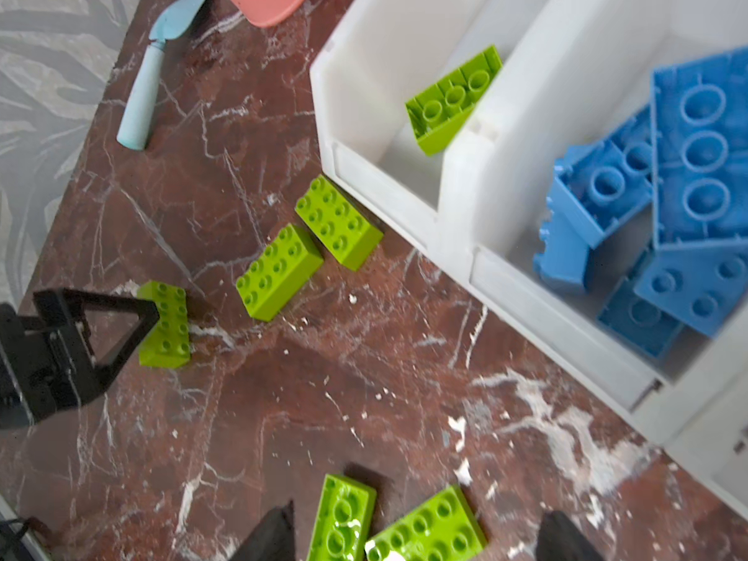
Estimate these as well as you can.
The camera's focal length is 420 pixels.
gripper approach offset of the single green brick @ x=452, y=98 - 22.2 cm
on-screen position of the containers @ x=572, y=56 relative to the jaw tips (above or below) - above
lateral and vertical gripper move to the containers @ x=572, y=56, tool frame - 7.0 cm right / 9.0 cm up
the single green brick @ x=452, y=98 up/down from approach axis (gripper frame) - 7.0 cm up
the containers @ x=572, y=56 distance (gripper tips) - 17.7 cm
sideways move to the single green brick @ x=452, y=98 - 3.0 cm right
